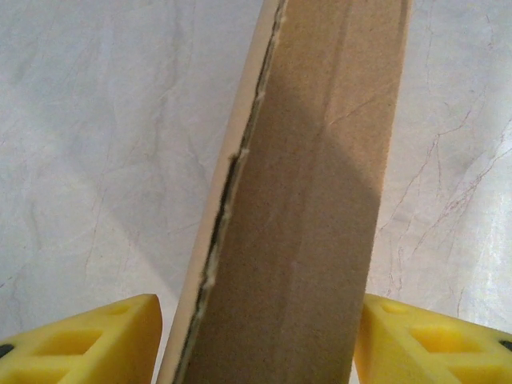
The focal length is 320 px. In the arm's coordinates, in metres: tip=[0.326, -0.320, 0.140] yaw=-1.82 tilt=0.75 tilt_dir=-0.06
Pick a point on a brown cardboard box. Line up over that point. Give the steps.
Brown cardboard box: pixel (269, 308)
Going straight down, the gripper lands at: (254, 311)
Error right in the image ≈ 0.008 m
Error up in the image ≈ 0.003 m
Image right, in the arm's axes = (cos(yaw), sin(yaw)) = (cos(-1.82), sin(-1.82)) = (-0.247, -0.969)
Image up, in the arm's axes = (-sin(yaw), cos(yaw)) = (0.969, -0.247)
Move = error right * image right + error up * image up = 0.008 * (-0.247, -0.969) + 0.003 * (0.969, -0.247) = (0.001, -0.008) m
Target = tip + move = (0.326, -0.320) + (0.001, -0.008) = (0.327, -0.328) m
Distance to move = sqrt(0.001^2 + (-0.008)^2) = 0.008 m
Lined up before the move (within 0.02 m)? 0.008 < 0.02, so yes
